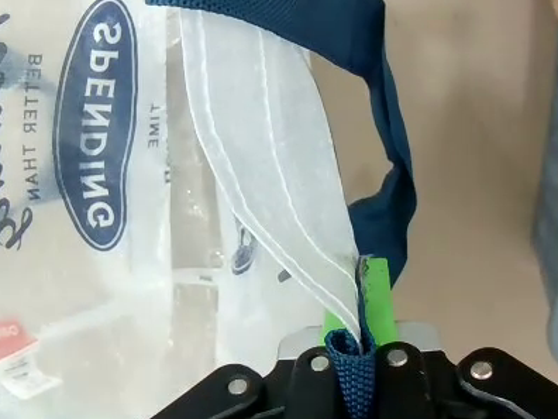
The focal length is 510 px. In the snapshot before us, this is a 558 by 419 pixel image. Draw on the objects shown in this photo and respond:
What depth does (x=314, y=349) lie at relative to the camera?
4.44 inches

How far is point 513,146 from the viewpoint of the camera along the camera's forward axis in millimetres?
295

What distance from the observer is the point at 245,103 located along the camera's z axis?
10.5 centimetres

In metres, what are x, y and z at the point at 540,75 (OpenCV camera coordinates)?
(0.163, -0.081, 0.283)

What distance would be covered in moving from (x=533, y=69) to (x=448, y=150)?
2.95 inches

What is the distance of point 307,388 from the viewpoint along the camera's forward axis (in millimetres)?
99

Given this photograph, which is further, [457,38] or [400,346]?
[457,38]

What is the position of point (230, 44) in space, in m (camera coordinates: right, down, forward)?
(-0.010, -0.033, 0.099)

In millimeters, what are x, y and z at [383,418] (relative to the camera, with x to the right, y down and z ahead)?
(19, 38, 86)

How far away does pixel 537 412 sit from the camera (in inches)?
3.30

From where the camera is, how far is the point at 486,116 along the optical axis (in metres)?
0.298

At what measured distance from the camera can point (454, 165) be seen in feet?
1.016

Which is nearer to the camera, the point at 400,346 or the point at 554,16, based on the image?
the point at 400,346

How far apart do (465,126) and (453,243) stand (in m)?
0.074

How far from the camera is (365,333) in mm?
122

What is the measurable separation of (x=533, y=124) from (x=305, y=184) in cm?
23.4

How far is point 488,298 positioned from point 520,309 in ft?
0.078

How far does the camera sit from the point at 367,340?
12.1cm

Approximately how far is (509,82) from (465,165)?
0.059 m

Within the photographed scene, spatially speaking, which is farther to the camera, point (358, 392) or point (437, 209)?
point (437, 209)

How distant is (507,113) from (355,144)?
3.93 inches
